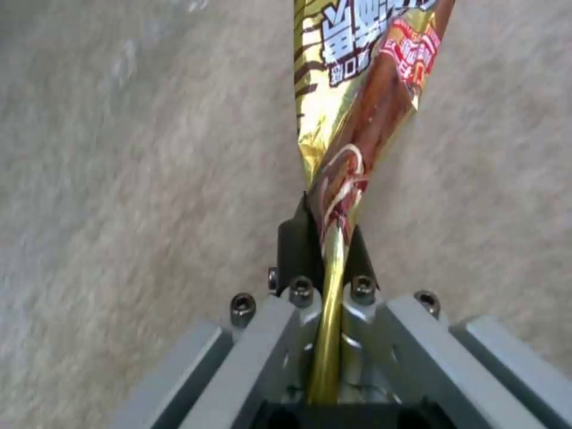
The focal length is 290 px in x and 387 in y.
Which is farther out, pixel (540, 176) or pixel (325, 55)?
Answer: Pixel (540, 176) is farther.
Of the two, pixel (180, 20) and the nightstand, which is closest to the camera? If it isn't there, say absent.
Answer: absent
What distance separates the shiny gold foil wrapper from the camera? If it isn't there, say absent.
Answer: Somewhere near 137mm.
